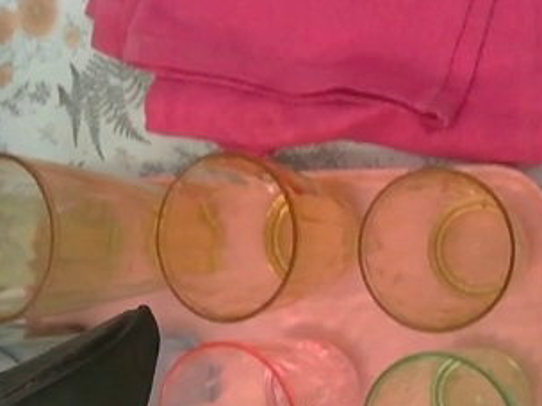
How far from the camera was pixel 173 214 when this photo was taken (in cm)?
37.2

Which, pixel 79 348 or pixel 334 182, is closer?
pixel 79 348

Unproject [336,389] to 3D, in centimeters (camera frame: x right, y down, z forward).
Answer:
(3.5, 10.2, 37.7)

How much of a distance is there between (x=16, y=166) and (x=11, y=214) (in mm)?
65

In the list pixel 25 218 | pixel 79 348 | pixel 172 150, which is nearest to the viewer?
pixel 79 348

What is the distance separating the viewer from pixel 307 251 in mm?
336

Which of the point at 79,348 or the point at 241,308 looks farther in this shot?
the point at 241,308

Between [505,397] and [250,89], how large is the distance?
0.22m

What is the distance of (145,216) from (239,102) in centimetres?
8.3

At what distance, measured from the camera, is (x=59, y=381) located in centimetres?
11.1

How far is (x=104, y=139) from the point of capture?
52.2 centimetres

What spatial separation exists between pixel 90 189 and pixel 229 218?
3.60 inches

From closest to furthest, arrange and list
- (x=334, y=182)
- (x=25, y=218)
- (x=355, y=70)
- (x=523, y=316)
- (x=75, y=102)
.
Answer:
(x=523, y=316)
(x=355, y=70)
(x=334, y=182)
(x=25, y=218)
(x=75, y=102)

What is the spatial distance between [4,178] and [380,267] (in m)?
0.21

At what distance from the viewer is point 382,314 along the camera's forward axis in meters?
0.40

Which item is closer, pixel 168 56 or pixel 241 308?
pixel 241 308

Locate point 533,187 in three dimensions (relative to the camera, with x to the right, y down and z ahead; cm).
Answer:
(13.4, -0.8, 34.4)

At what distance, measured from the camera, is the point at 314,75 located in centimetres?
39.7

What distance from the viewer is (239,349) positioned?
367 millimetres

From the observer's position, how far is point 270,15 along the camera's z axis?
40.8 cm

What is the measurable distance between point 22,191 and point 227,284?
5.14 inches

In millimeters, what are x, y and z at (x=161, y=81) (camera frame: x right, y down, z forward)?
(-62, -70, 424)

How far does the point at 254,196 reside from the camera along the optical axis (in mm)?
443
